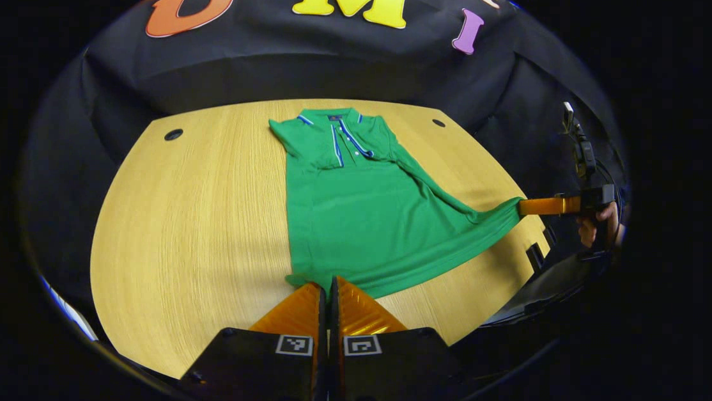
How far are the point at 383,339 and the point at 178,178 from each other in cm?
39.6

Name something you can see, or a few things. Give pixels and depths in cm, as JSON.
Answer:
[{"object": "hem", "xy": [438, 266], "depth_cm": 26.5}, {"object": "wooden table", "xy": [195, 220], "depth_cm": 22.6}]

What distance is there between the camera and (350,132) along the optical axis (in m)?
0.442

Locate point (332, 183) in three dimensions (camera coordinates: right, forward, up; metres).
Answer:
(-0.038, 0.329, 0.031)

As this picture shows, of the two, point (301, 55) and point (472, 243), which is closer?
point (472, 243)

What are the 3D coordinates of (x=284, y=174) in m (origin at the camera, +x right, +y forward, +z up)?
(-0.120, 0.324, 0.049)

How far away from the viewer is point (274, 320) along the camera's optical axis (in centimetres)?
8.2

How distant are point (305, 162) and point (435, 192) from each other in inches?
9.48

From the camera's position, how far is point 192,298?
0.159 metres

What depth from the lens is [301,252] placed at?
24.2 cm

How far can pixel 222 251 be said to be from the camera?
21.4 cm

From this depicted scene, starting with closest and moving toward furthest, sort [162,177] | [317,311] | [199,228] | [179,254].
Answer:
[317,311] → [179,254] → [199,228] → [162,177]

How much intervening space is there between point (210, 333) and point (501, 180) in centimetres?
73.9

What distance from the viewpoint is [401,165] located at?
1.293 ft

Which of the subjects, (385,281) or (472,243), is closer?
(385,281)

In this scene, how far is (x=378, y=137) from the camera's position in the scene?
0.457 m

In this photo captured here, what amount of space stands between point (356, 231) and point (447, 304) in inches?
7.23

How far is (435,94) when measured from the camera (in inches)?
26.65
